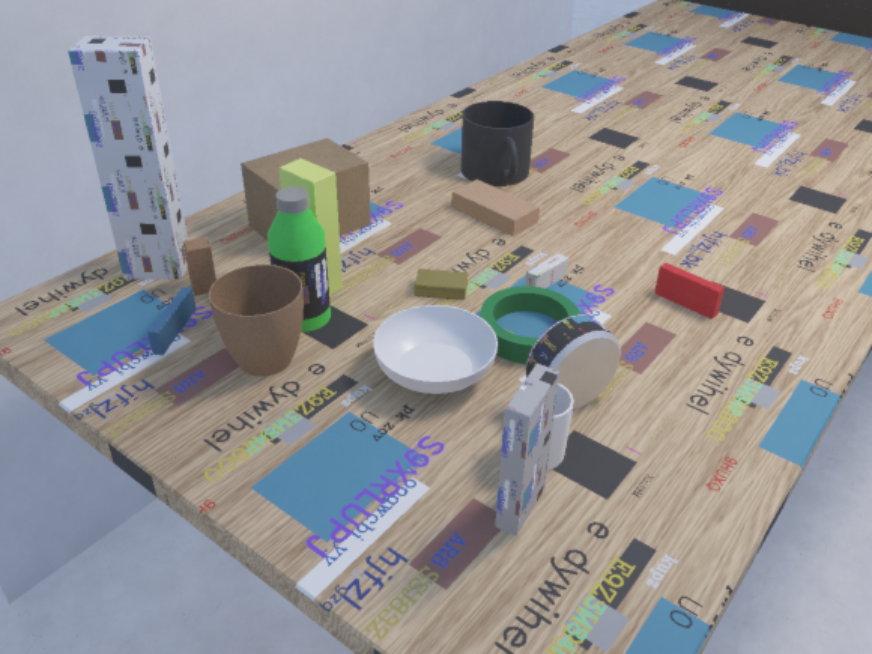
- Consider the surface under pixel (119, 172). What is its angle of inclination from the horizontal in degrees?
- roughly 90°
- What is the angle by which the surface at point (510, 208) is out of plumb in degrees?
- roughly 89°
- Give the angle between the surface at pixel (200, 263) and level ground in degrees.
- roughly 90°
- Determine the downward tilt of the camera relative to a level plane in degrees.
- roughly 37°
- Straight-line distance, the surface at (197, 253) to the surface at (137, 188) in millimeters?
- roughly 89 mm
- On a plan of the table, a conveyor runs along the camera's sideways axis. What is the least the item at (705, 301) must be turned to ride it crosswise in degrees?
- roughly 48°
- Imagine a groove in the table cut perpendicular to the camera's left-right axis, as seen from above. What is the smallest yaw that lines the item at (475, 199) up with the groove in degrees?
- roughly 46°
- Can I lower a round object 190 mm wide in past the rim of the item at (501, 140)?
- no
